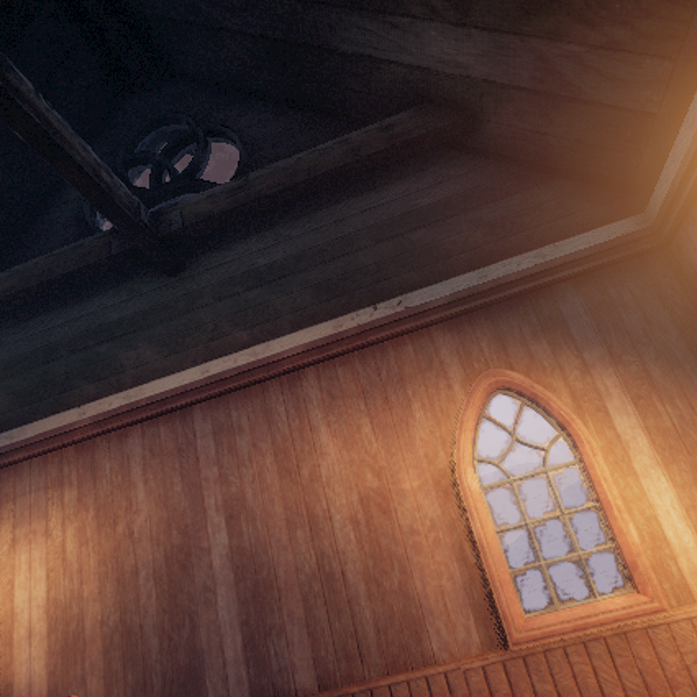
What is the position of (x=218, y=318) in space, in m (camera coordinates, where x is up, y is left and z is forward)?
(0.31, 1.46, 5.94)

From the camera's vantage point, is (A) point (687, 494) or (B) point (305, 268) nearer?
(A) point (687, 494)

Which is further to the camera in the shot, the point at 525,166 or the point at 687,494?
the point at 525,166

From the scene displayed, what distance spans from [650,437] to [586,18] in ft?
10.7

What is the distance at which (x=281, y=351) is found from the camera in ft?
17.8

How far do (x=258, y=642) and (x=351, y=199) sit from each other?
4678mm

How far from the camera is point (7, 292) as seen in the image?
6115 mm

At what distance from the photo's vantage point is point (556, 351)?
4.81m

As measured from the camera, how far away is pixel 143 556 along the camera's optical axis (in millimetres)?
4972

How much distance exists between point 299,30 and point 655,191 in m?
3.86

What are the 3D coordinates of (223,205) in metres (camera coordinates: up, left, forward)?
(1.52, 1.35, 5.81)

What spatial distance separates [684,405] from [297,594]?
3669 millimetres

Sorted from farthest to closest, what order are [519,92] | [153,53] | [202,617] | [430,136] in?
1. [153,53]
2. [430,136]
3. [519,92]
4. [202,617]

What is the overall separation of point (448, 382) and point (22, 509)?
473 cm

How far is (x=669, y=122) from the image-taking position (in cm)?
445

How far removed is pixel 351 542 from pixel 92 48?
23.3 ft

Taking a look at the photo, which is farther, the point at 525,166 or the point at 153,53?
the point at 153,53

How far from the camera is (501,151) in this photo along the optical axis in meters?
5.71

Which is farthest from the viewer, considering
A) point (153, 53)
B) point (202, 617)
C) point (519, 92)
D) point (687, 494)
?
point (153, 53)

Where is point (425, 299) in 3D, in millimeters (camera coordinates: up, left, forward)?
(465, -760, 5252)

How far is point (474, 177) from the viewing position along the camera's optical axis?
5852mm

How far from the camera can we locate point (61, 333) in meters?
6.43

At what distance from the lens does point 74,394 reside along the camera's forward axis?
6.02m
